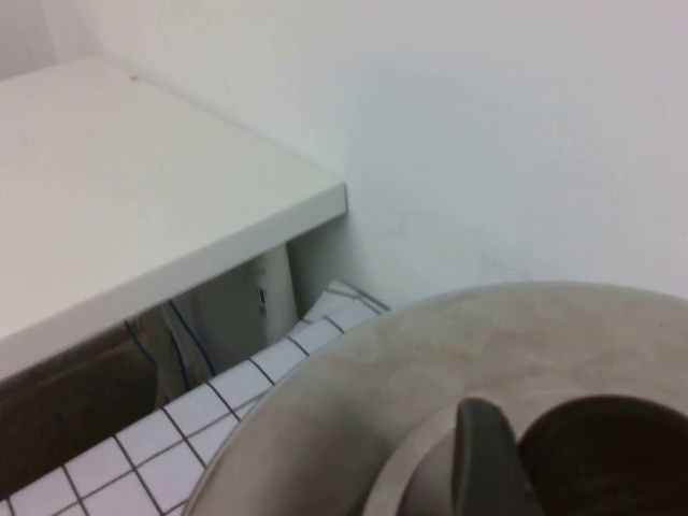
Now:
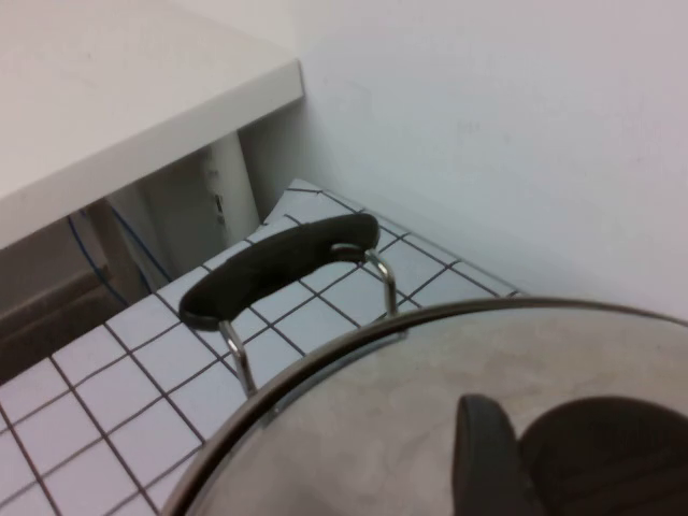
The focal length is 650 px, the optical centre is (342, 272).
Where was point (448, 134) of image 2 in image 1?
[474, 266]
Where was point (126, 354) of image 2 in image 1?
[182, 441]
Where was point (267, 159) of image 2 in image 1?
[307, 257]
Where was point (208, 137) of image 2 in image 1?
[262, 245]
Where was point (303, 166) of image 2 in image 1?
[341, 268]
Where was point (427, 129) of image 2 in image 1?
[455, 258]
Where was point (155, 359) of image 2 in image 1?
[207, 448]
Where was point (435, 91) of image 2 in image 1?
[465, 230]
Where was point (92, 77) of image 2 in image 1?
[165, 184]
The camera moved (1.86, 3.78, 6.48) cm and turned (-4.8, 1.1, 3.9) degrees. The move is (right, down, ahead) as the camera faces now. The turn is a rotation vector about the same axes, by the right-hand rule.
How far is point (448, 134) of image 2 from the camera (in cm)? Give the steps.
Same point in image 1: (474, 266)
Lens distortion: small
Without the rotation = (474, 266) rotated by (4.8, -1.1, -3.9) degrees = (459, 203)
Disparity in y = 203 - 134 = 69 px
Pixels from centre = 203 - 272 = -69 px
Depth = (focal length × move down - pixels from centre × move ahead) / disparity = (650 × 3.78 - (-69) × 6.48) / 69 = (2457 - (-447.12)) / 69 = 2904.12 / 69 = 42.1 cm
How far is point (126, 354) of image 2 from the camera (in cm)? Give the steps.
Same point in image 1: (182, 441)
Lens distortion: small
Without the rotation = (182, 441) rotated by (4.8, -1.1, -3.9) degrees = (182, 395)
Disparity in x = 182 - 126 = 56 px
Pixels from centre = 182 - 342 = -160 px
Depth = (focal length × move right - pixels from centre × move ahead) / disparity = (650 × 1.86 - (-160) × 6.48) / 56 = (1209 - (-1036.8)) / 56 = 2245.8 / 56 = 40.1 cm
